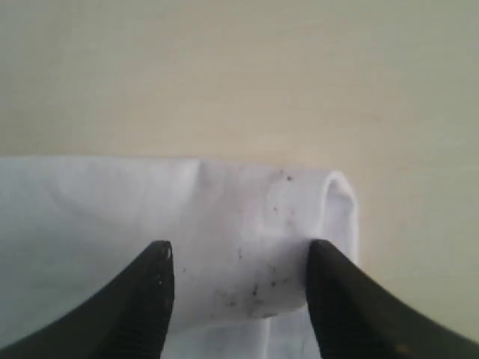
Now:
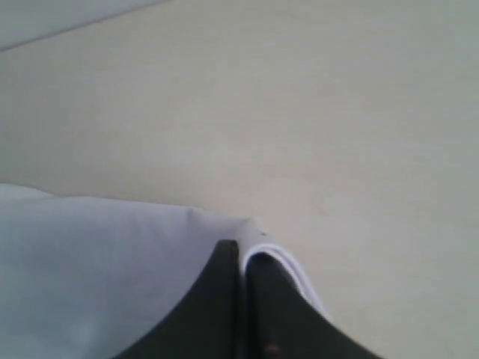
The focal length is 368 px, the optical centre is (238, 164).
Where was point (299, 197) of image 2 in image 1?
[203, 121]
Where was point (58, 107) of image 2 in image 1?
out of view
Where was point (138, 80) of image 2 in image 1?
[14, 13]
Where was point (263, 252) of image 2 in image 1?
on the gripper
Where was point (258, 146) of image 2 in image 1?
[155, 70]
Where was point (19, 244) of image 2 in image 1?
out of view
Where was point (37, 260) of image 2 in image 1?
out of view
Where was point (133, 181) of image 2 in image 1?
[23, 131]
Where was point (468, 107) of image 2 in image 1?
out of view
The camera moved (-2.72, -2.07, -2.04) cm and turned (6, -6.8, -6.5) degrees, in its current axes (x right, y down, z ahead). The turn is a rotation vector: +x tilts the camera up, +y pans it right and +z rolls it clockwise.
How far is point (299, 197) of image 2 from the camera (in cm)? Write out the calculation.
Same point in image 1: (203, 121)
Lens distortion: small
Without the rotation = (203, 121) rotated by (-6, 6.8, 6.5) degrees = (250, 159)
Disparity in x = 250 - 299 = -49 px
Pixels from centre = 250 - 238 = 12 px
Depth = (focal length · move right - pixels from centre · move ahead) / disparity = (368 · (-2.72) - 12 · (-2.04)) / (-49) = (-1000.96 - (-24.48)) / (-49) = -976.48 / (-49) = 19.9 cm
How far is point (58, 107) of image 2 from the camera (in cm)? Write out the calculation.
Same point in image 1: out of view, so can't triangulate
Estimated depth ≈ 32.8 cm
